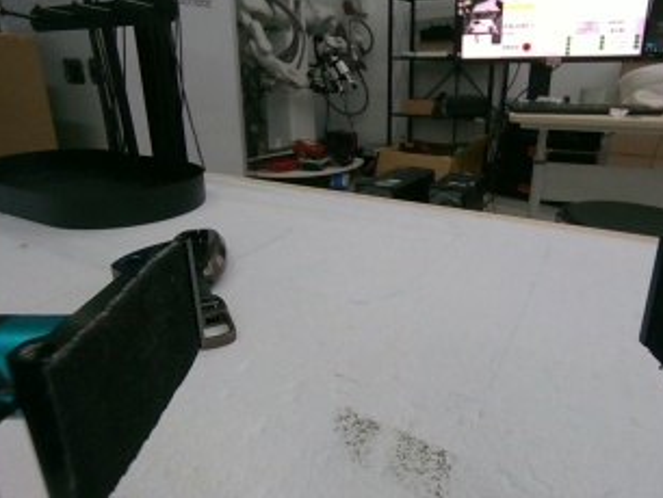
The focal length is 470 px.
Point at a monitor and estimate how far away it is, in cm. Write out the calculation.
Location: (527, 18)
Edge pixels: (458, 19), (644, 19)
Apparent size = 644 - 458 = 186 px
True size ≈ 58.4 cm
Depth = focal length · true size / apparent size = 470 · 58.4 / 186 = 147.6 cm
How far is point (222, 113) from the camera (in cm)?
235.4
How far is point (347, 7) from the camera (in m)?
3.327
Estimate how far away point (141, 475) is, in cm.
16.1
